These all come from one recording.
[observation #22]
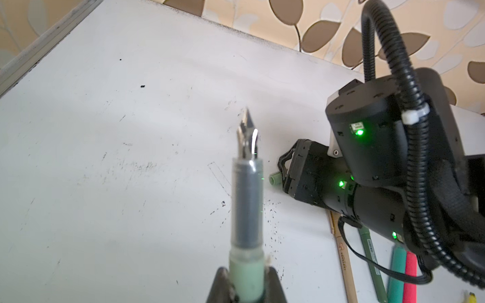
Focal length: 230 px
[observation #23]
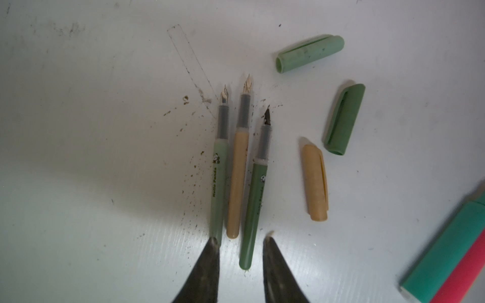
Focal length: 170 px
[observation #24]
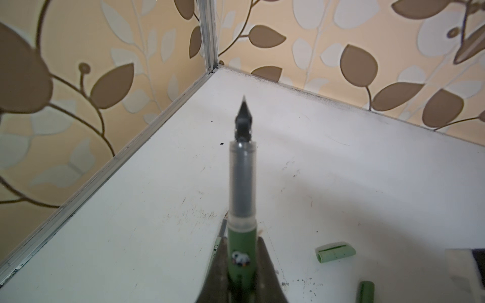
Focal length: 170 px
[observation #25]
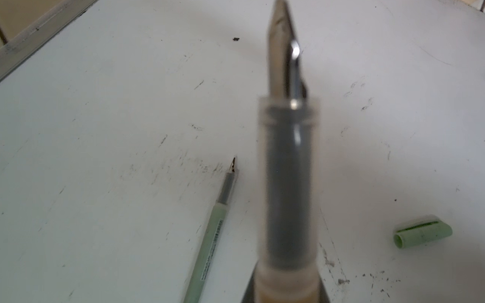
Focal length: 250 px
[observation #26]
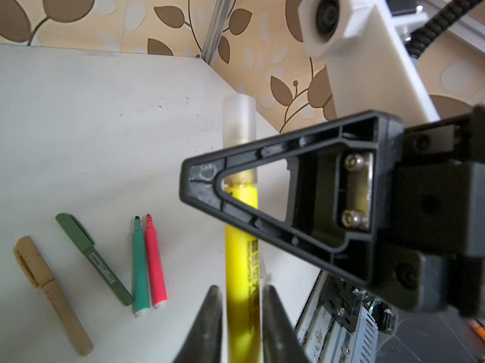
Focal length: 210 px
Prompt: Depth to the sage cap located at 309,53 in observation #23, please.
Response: 13.8 centimetres.

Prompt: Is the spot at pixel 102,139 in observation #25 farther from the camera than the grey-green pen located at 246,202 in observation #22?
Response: Yep.

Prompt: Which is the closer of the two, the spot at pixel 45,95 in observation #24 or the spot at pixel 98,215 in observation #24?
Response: The spot at pixel 45,95 in observation #24.

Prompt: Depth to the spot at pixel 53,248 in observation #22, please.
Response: 22.8 centimetres.

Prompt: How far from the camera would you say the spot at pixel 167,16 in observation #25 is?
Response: 29.7 centimetres.

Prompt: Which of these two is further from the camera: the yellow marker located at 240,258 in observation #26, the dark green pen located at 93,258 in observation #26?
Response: The dark green pen.

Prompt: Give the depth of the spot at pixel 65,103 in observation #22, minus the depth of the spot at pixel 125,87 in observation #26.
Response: -14.8 centimetres.

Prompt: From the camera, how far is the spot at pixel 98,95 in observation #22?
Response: 34.3 centimetres.

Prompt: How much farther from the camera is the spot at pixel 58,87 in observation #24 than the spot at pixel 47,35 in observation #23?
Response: 9.7 centimetres.

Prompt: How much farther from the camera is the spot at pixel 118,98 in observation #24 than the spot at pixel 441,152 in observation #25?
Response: 6.9 centimetres.

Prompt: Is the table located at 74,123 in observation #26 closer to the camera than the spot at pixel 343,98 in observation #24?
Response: Yep.

